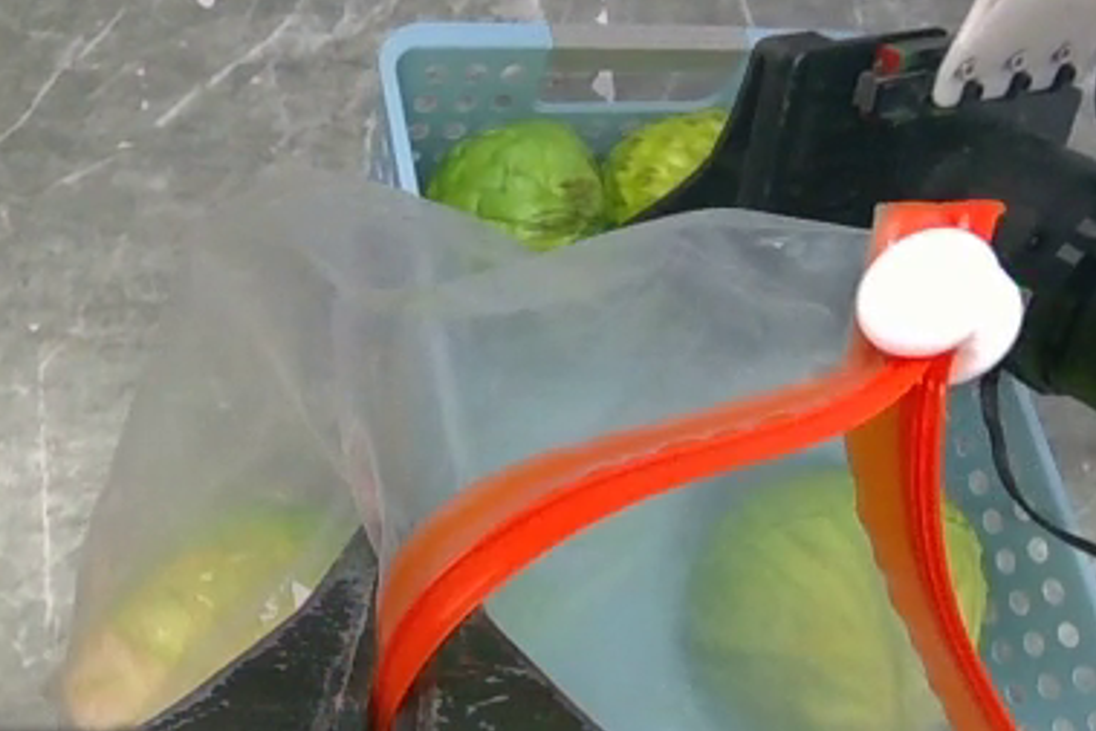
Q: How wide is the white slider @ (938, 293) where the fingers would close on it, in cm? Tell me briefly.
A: The white slider @ (938, 293): about 1.9 centimeters.
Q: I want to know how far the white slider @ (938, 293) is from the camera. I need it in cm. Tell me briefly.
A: About 12.7 centimeters from the camera.
